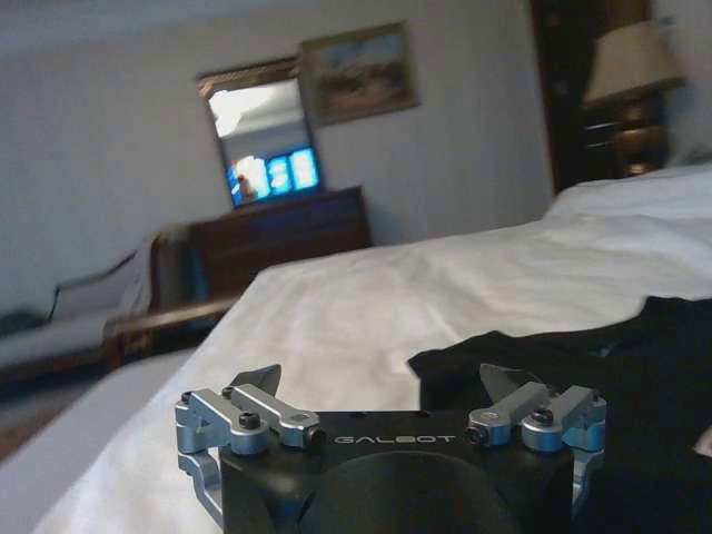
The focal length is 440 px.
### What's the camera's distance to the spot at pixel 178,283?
About 282.5 centimeters.

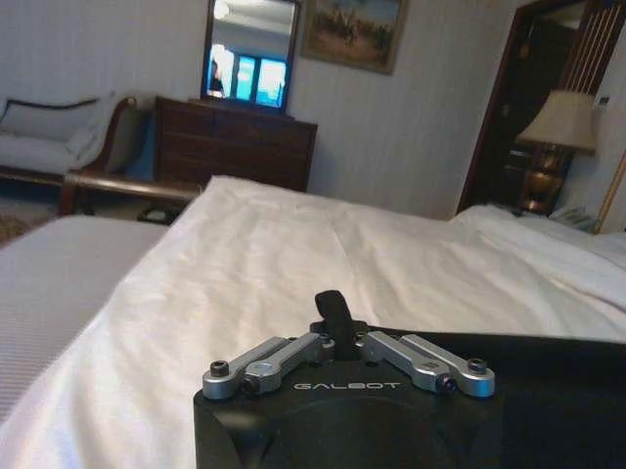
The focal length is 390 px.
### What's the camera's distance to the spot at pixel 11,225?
About 227.2 centimeters.

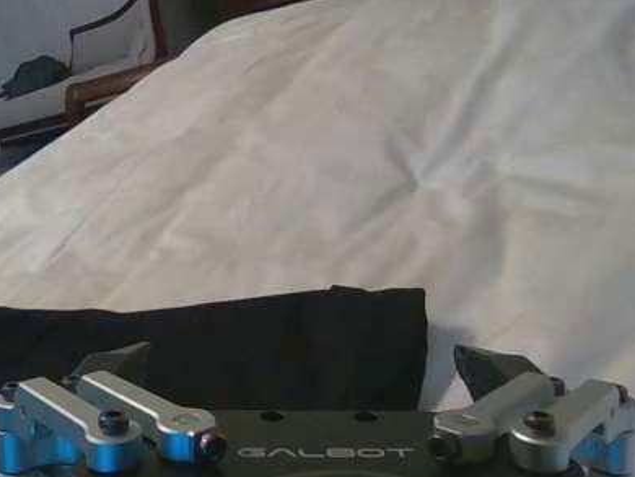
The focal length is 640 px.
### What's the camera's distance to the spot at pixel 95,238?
About 59.0 centimeters.

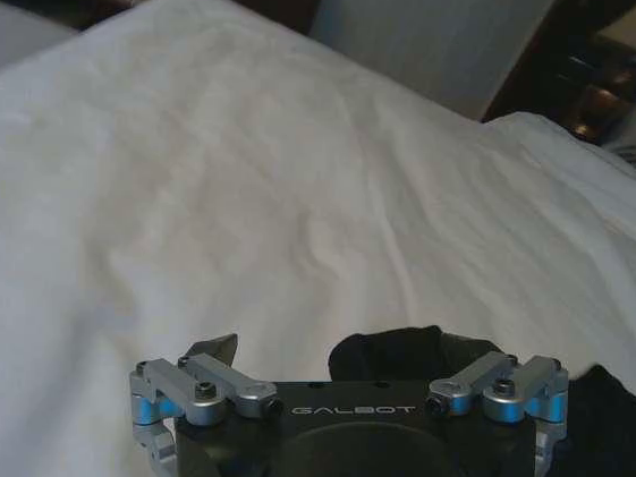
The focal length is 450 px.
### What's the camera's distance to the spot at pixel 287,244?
About 36.7 centimeters.

